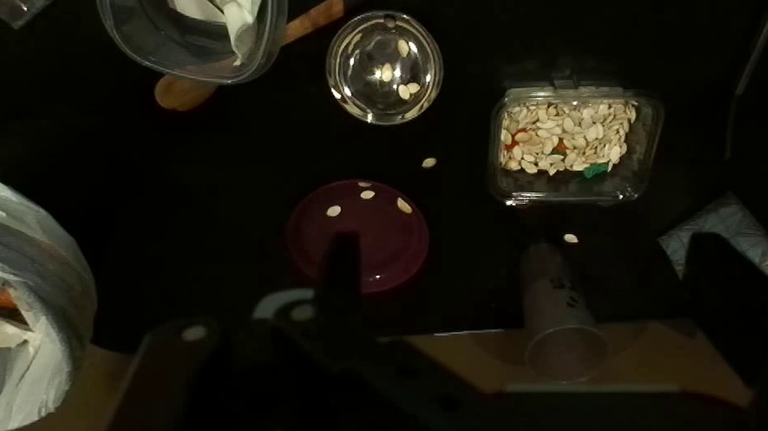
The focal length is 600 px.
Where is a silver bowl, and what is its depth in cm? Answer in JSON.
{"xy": [363, 65], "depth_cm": 64.1}
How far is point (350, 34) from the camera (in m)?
0.619
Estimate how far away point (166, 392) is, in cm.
9.3
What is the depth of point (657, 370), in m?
0.892
